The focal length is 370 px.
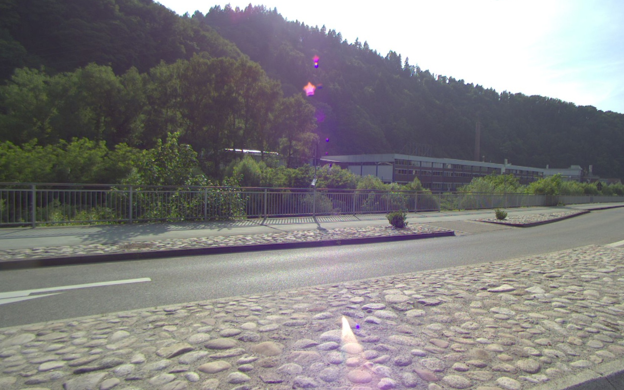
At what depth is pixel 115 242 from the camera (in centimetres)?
872

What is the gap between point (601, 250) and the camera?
24.9ft

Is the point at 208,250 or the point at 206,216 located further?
the point at 206,216

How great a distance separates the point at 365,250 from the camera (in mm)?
8836

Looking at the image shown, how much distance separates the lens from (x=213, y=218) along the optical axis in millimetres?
13243

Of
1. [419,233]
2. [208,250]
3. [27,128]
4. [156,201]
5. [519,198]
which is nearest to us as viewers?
[208,250]

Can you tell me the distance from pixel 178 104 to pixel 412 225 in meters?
68.8

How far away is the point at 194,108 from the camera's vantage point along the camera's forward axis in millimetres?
71543

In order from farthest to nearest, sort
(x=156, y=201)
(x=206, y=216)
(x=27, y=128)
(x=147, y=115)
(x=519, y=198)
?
1. (x=147, y=115)
2. (x=27, y=128)
3. (x=519, y=198)
4. (x=206, y=216)
5. (x=156, y=201)

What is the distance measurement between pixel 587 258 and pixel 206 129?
246 ft

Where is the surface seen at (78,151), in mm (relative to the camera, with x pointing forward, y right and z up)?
(40408, -24386, 4436)

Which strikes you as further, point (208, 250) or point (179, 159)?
point (179, 159)

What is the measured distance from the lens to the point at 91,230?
10.1m

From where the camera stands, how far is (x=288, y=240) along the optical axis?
9.87 m

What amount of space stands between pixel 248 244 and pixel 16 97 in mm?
67705

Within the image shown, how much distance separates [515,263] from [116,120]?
69584 millimetres

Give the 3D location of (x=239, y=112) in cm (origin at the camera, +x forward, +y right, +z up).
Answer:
(7895, -1512, 1673)

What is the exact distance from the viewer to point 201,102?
71831mm

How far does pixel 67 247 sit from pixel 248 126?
7356 centimetres

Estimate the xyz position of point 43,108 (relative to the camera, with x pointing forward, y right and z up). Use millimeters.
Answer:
(57382, -39764, 12270)

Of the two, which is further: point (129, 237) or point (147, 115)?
point (147, 115)

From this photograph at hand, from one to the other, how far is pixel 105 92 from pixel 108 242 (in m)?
65.0

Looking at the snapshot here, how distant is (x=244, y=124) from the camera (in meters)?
79.3
